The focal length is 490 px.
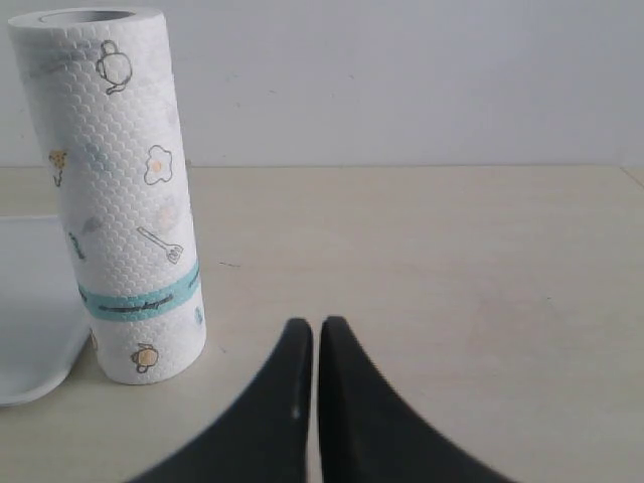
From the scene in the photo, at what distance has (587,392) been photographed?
35.2cm

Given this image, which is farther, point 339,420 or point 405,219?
point 405,219

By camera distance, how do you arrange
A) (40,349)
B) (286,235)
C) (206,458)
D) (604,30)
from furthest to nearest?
(604,30), (286,235), (40,349), (206,458)

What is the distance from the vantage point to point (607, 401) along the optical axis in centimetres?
34.5

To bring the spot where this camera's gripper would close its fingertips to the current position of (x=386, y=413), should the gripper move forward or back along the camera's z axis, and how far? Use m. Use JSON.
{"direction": "back", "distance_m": 0.043}

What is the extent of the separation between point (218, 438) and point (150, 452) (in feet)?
0.958

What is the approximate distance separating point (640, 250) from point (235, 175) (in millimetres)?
489

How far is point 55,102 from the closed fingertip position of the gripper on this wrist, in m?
0.225

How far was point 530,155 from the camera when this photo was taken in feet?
2.257

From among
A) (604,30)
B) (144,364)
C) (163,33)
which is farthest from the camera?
(604,30)

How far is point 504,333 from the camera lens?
0.406 m

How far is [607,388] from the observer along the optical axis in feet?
1.163

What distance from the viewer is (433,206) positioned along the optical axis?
1.960 ft

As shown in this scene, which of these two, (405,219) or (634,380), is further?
(405,219)

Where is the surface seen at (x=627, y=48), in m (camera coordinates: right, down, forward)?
(0.374, -0.209, 0.609)

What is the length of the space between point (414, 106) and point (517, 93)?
5.17 inches

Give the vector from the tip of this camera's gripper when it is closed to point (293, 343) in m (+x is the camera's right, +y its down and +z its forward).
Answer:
(-0.005, -0.007, -0.019)

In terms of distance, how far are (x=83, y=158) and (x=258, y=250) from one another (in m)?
0.259

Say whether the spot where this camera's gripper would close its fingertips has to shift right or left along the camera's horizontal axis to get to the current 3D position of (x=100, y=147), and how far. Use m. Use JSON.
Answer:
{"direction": "left", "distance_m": 0.123}

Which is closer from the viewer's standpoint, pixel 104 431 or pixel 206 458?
pixel 206 458

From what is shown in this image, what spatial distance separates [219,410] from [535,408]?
0.710 feet

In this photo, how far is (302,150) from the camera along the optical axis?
27.37 inches

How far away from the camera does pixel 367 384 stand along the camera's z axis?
3.39 inches

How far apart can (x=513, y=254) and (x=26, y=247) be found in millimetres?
507

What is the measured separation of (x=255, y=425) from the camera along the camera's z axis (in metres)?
0.073

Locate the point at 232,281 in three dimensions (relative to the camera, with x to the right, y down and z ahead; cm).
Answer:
(-8.4, 5.9, 47.6)

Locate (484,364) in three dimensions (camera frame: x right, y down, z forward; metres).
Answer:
(0.124, 0.109, 0.377)
